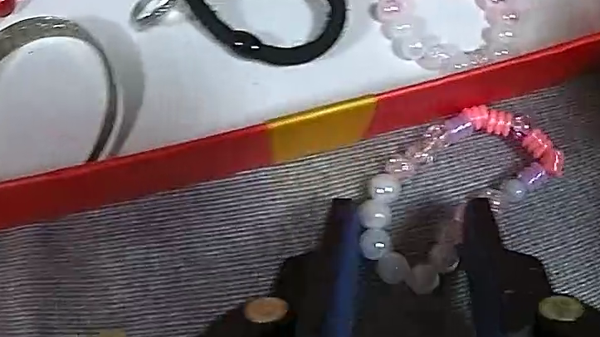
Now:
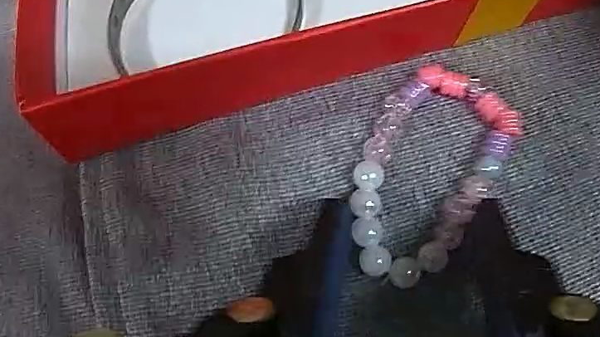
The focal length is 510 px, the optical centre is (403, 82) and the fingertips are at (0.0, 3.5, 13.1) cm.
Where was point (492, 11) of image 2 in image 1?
[299, 138]
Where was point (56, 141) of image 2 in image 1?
out of view
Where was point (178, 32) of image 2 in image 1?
[9, 130]
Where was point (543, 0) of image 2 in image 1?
[378, 117]
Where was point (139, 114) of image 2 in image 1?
out of view
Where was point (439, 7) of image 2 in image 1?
[227, 139]
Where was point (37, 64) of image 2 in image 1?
out of view
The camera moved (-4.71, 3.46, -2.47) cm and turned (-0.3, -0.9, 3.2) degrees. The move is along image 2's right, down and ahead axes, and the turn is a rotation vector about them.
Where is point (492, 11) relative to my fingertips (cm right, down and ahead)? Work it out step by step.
Same point in image 1: (299, 138)
Lens distortion: small
Without the rotation = (299, 138) rotated by (0.3, 0.9, -3.2) degrees = (311, 141)
Parallax in x = 311 - 492 = -181 px
Pixels from centre = 311 - 403 = -92 px
Depth = (focal length × move right - pixels from centre × move ahead) / parallax = (510 × (-4.71) - (-92) × (-2.47)) / (-181) = (-2402.1 - 227.24) / (-181) = -2629.34 / (-181) = 14.5 cm
Right of the camera = (x - centre x) × depth / focal length = (492 - 403) × 14.5 / 510 = 2.5 cm
Down from the camera = (y - centre y) × depth / focal length = (11 - 82) × 14.5 / 510 = -2.0 cm
From the fingertips = (right, down, depth) - fingertips = (2.5, -2.0, 14.5) - (0.0, 3.5, 13.1) = (2.5, -5.5, 1.4) cm
Would closing now pinch that exact spot? no
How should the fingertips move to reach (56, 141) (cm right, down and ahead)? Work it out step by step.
Same point in image 1: out of view, so can't triangulate
Estimated depth ≈ 11.3 cm
Right of the camera ≈ -9.3 cm
Down from the camera ≈ 1.6 cm
From the fingertips = (right, down, depth) - fingertips = (-9.3, 1.6, 11.3) - (0.0, 3.5, 13.1) = (-9.3, -1.9, -1.8) cm
Would closing now pinch that exact spot? no
